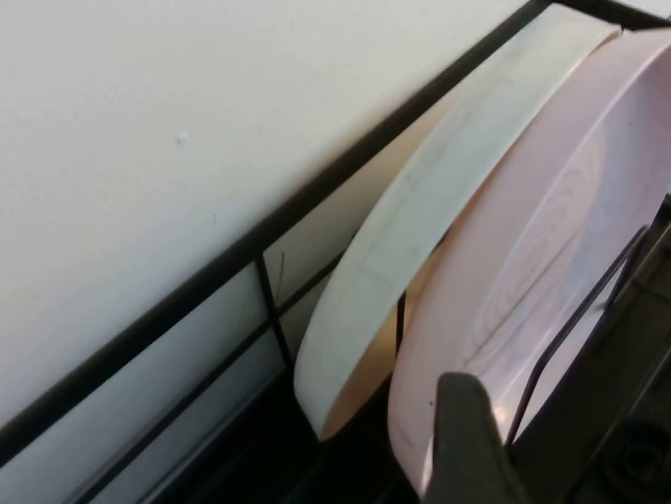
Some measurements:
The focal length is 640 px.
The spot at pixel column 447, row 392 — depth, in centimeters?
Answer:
Approximately 10.4 centimeters.
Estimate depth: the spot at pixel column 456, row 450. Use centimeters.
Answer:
It's roughly 8.6 centimeters from the lens.
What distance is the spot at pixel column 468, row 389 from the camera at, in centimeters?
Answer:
10.4 centimeters, roughly.
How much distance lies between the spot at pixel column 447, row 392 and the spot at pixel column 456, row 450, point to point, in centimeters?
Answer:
They're about 1.9 centimeters apart.
